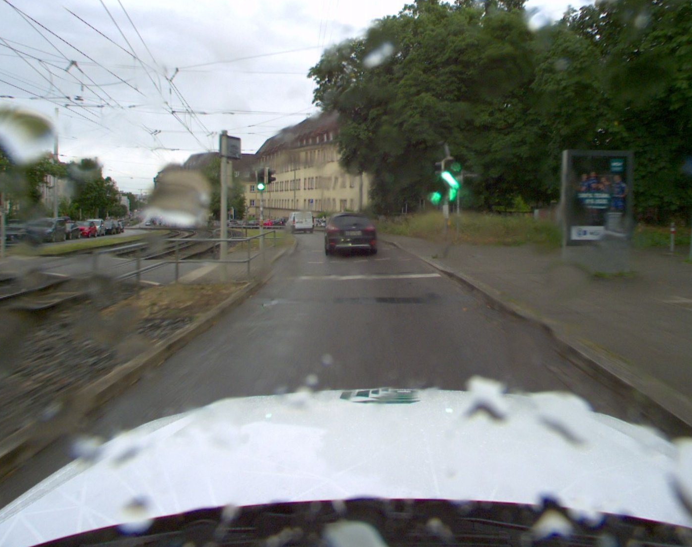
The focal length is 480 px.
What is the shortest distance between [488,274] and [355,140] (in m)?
25.3

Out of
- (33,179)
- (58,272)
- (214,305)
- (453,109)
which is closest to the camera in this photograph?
(214,305)

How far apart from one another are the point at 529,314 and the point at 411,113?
2429 centimetres

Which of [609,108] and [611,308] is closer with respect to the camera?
[611,308]

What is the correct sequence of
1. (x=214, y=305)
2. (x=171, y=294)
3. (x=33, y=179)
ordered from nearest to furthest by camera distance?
(x=214, y=305), (x=171, y=294), (x=33, y=179)

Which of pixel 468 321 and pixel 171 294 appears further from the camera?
pixel 171 294

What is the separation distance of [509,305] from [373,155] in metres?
28.4

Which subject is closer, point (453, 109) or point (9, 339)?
point (9, 339)

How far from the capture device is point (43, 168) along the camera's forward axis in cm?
3465

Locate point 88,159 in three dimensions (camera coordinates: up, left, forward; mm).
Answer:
(14470, 32532, 61449)

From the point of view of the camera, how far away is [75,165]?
5509 cm

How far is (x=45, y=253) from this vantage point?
19548 millimetres

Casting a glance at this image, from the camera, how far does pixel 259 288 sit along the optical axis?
971 cm

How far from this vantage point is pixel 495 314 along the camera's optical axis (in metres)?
6.99

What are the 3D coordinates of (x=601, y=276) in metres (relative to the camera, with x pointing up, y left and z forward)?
(-0.06, -5.06, 9.23)

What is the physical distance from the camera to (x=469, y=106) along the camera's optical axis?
2939cm

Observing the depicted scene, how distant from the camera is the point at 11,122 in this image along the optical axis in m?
33.0

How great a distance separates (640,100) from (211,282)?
2310 centimetres

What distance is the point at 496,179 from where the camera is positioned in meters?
32.9

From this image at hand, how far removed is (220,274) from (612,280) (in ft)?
25.2

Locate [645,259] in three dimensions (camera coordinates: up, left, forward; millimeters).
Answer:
(389, -8365, 12888)

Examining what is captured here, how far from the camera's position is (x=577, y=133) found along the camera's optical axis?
22.7 meters

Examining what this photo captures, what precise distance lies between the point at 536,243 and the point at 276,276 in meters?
11.2
